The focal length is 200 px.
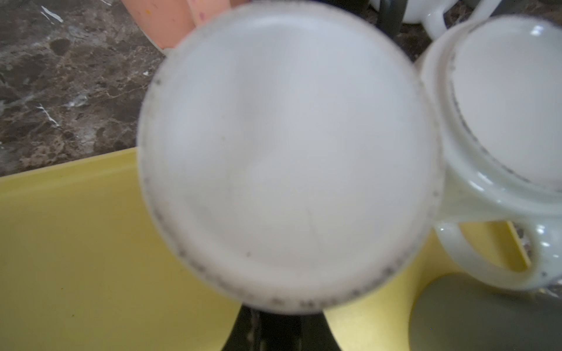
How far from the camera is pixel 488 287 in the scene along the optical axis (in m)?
0.111

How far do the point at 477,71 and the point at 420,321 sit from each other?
13.4 centimetres

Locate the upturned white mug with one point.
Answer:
(285,152)

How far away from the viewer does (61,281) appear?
12.6 centimetres

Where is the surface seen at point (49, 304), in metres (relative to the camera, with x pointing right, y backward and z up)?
(-0.144, -0.123, -0.075)

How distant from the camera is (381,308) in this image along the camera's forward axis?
0.130 m

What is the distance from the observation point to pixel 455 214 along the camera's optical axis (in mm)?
92

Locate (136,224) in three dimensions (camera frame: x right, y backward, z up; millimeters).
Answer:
(-98, -135, -31)

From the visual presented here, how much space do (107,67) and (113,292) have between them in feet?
0.543

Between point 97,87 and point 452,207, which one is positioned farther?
point 97,87

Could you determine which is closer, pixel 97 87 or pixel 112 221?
pixel 112 221

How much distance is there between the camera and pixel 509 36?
7.9 centimetres

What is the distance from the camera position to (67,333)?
0.393ft

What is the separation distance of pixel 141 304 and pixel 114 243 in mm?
42

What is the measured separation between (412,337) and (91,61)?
1.022 feet

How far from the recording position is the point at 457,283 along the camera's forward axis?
0.404ft

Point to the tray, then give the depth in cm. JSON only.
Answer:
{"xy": [76, 243], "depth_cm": 13.1}

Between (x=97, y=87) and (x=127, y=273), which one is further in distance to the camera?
(x=97, y=87)

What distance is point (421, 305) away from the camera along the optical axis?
0.423 ft
